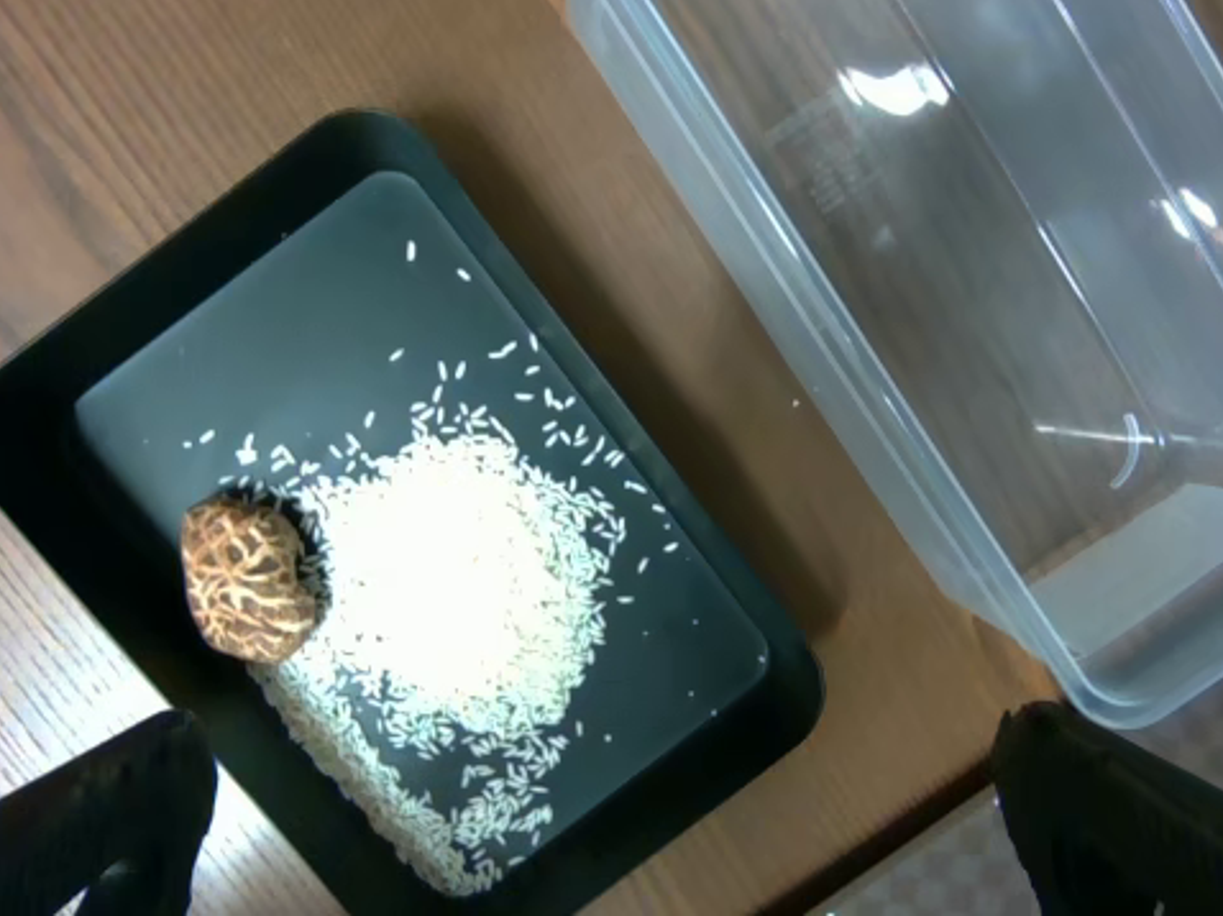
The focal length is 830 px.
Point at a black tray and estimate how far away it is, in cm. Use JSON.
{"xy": [234, 344], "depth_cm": 31.2}
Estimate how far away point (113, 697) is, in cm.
32.1
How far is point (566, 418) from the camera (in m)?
0.322
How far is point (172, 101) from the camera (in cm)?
30.7
